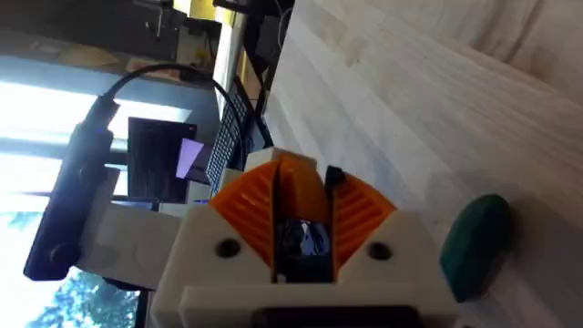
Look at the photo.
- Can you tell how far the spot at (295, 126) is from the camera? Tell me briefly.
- 0.65 m or so.
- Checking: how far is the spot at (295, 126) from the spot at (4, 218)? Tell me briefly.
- About 3.21 m apart.
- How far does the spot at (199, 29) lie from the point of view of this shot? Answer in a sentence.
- The camera is 5.36 m from the spot at (199, 29).
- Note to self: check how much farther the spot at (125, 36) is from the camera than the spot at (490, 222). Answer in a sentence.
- It's 4.64 m deeper.
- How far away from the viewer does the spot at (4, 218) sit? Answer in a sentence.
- I'd say 2.72 m.
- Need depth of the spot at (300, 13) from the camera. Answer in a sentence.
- I'd say 0.70 m.
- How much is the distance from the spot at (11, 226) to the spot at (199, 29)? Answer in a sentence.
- I get 3.81 m.
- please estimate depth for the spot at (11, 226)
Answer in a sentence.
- I'd estimate 2.73 m.
